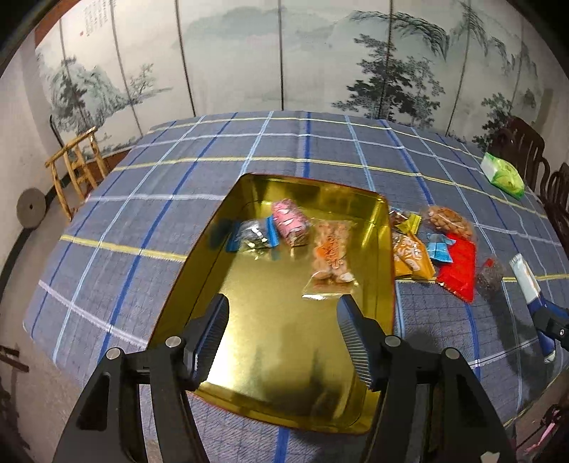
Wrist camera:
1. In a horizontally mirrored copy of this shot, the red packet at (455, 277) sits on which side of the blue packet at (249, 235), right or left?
Left.
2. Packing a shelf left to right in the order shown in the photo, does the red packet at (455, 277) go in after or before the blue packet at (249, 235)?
After.
